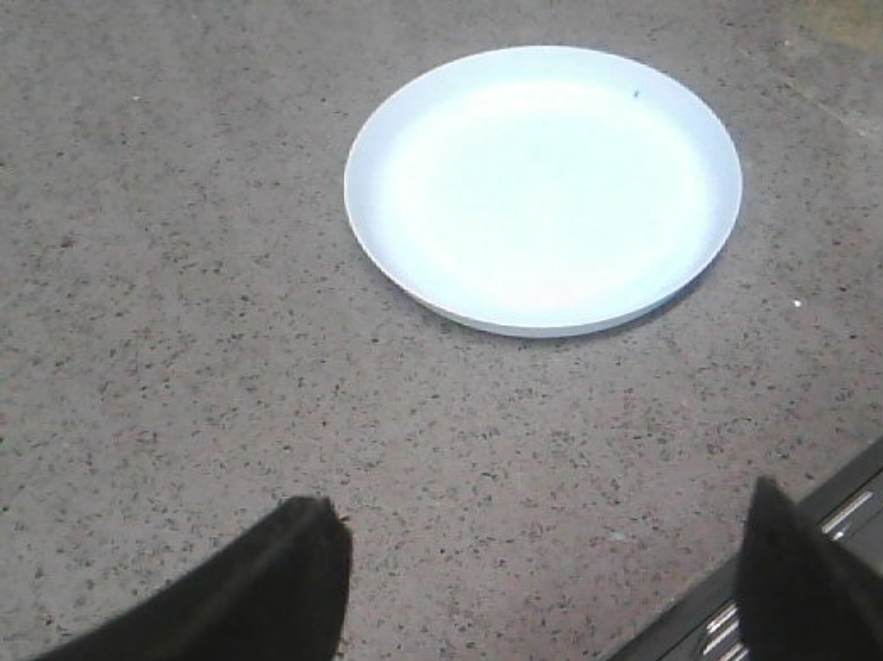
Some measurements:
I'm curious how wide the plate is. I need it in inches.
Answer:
7.1 inches
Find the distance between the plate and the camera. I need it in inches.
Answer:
15.8 inches
